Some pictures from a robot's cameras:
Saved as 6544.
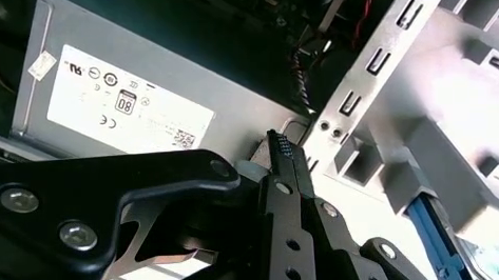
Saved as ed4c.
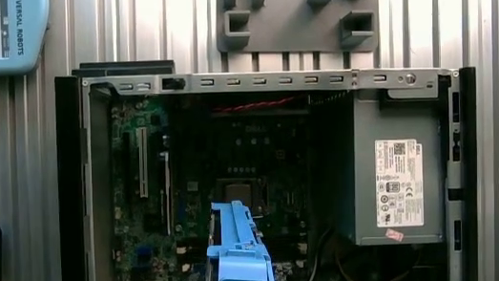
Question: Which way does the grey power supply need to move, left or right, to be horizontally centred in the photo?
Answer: Left

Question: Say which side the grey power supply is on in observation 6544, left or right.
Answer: Left

